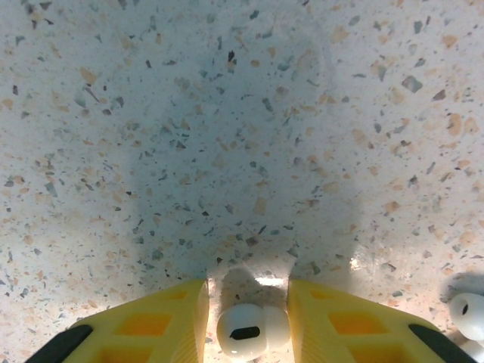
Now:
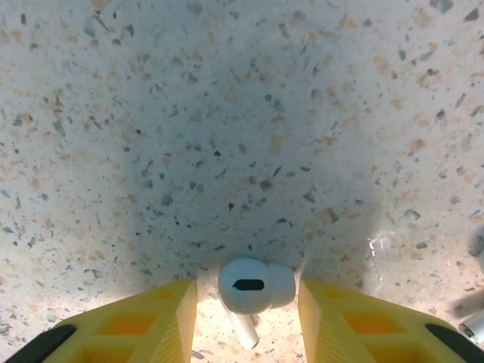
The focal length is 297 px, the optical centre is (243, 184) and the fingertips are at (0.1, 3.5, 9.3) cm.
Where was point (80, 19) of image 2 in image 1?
[71, 90]
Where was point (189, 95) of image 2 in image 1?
[178, 161]
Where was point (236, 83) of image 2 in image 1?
[222, 151]
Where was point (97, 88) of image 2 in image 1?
[88, 153]
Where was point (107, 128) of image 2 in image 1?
[98, 190]
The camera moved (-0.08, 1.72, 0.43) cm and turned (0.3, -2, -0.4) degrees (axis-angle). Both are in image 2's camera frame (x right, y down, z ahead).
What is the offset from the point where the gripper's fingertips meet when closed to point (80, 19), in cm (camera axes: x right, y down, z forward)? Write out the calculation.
Match in image 1: (71, 90)
Lens distortion: small
Without the rotation = (71, 90) rotated by (-0.3, 2, 0.4) degrees = (85, 92)
Parallax in y = 92 - 19 = 73 px
Pixels from centre = 92 - 184 = -92 px
Depth = (focal length × move down - pixels from centre × move ahead) / parallax = (297 × 1.72 - (-92) × 0.43) / 73 = (510.84 - (-39.56)) / 73 = 550.4 / 73 = 7.5 cm
Right of the camera = (x - centre x) × depth / focal length = (80 - 243) × 7.5 / 297 = -4.1 cm
Down from the camera = (y - centre y) × depth / focal length = (19 - 184) × 7.5 / 297 = -4.2 cm
Offset = (right, down, depth) - fingertips = (-4.1, -4.2, 7.5) - (0.1, 3.5, 9.3) = (-4.2, -7.7, -1.8) cm
Would the fingertips close on that exact spot? no
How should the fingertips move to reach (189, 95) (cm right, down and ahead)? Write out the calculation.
Match in image 1: (178, 161)
Lens distortion: small
Without the rotation = (178, 161) rotated by (-0.3, 2, 0.4) degrees = (189, 162)
Parallax in y = 162 - 95 = 67 px
Pixels from centre = 162 - 184 = -22 px
Depth = (focal length × move down - pixels from centre × move ahead) / parallax = (297 × 1.72 - (-22) × 0.43) / 67 = (510.84 - (-9.46)) / 67 = 520.3 / 67 = 7.8 cm
Right of the camera = (x - centre x) × depth / focal length = (189 - 243) × 7.8 / 297 = -1.4 cm
Down from the camera = (y - centre y) × depth / focal length = (95 - 184) × 7.8 / 297 = -2.3 cm
Offset = (right, down, depth) - fingertips = (-1.4, -2.3, 7.8) - (0.1, 3.5, 9.3) = (-1.5, -5.8, -1.5) cm
Would the fingertips close on that exact spot? no
